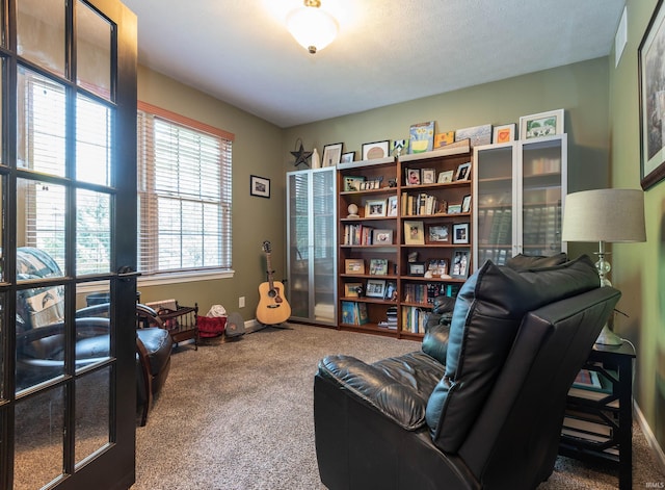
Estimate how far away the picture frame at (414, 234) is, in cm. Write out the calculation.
Edges: (414, 220), (414, 244)
Physical size ≈ 26.6 cm
Size in the image = 244 - 220 = 24 px
Focal length ≈ 330 px
Distance = focal length · physical size / size in the image = 330 · 26.6 / 24 = 365.8 cm
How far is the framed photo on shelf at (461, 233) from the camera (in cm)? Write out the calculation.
Edges: (461, 223), (460, 244)
Physical size ≈ 21.7 cm
Size in the image = √((461 - 460)² + (244 - 223)²) = 21 px
Distance = focal length · physical size / size in the image = 330 · 21.7 / 21 = 341.0 cm
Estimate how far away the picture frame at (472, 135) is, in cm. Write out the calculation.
Edges: (455, 139), (492, 133)
Physical size ≈ 38.5 cm
Size in the image = √((492 - 455)² + (139 - 133)²) = 37 px
Distance = focal length · physical size / size in the image = 330 · 38.5 / 37 = 343.4 cm
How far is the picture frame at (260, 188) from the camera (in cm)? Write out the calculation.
Edges: (259, 176), (259, 197)
Physical size ≈ 27.1 cm
Size in the image = 197 - 176 = 21 px
Distance = focal length · physical size / size in the image = 330 · 27.1 / 21 = 425.9 cm
